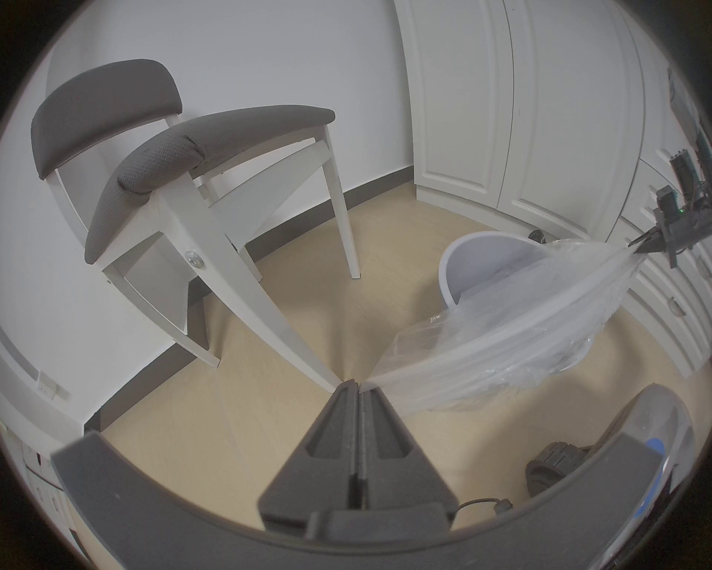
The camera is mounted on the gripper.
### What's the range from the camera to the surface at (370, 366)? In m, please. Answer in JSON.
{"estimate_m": 0.401}

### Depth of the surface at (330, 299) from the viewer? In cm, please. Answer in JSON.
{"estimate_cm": 55.0}

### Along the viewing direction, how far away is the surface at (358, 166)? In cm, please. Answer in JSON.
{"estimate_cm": 82.5}

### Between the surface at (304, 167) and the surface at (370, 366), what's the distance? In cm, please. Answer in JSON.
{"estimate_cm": 39.0}

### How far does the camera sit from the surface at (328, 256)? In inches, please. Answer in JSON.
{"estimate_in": 27.1}

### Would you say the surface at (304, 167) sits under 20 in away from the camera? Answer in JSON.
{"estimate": true}

